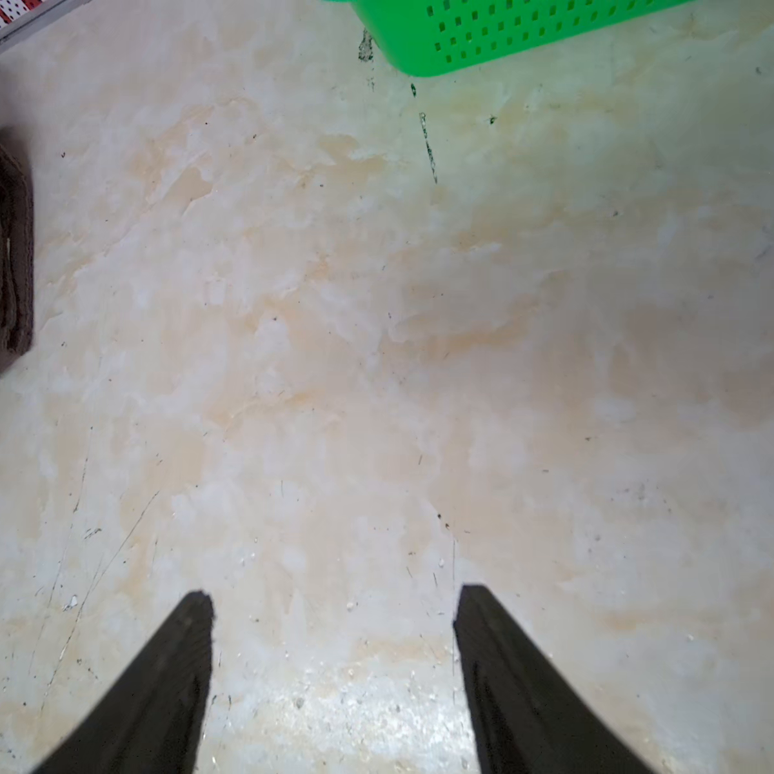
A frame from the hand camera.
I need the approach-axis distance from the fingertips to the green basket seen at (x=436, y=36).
19.5 centimeters.
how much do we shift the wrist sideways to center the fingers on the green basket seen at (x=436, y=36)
4.9 centimeters right.
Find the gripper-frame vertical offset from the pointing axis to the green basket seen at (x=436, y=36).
13.3 centimeters up.
